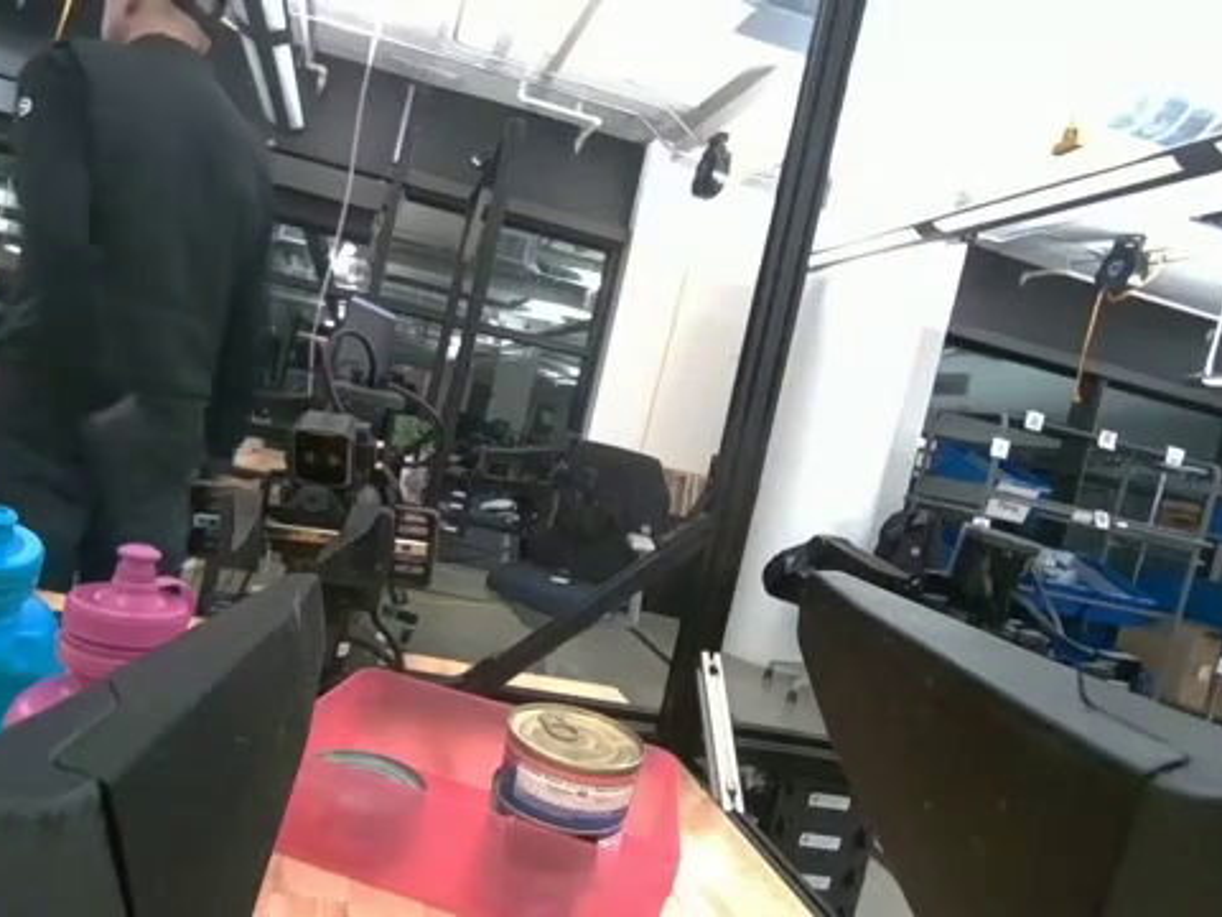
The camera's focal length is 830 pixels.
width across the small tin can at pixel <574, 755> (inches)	2.9
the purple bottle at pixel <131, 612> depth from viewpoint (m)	0.318
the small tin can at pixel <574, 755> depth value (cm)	48.0
